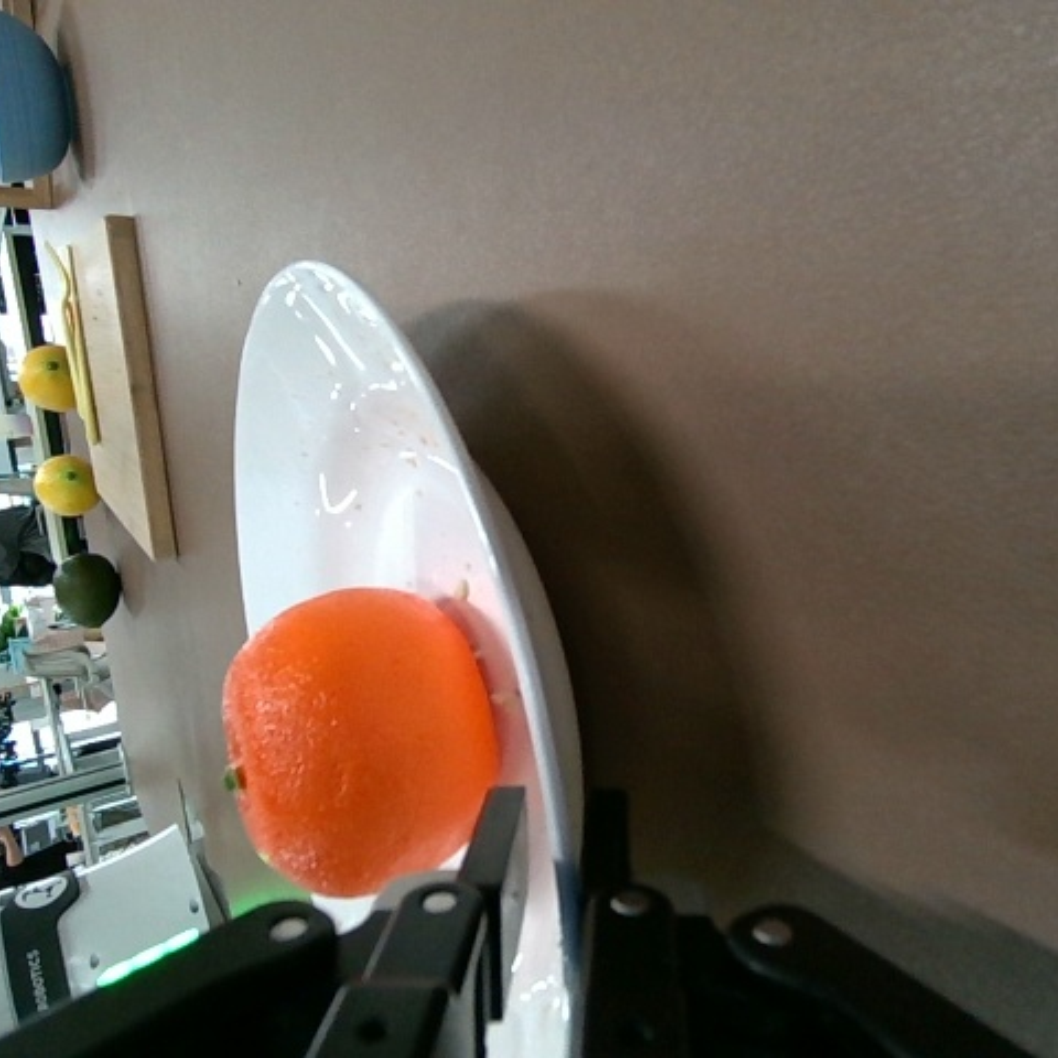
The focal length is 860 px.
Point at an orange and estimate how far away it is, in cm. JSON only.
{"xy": [355, 706], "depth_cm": 18.1}
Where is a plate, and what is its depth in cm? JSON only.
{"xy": [360, 490], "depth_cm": 25.3}
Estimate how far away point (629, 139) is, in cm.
15.6
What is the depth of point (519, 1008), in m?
0.194
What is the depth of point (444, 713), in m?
0.188
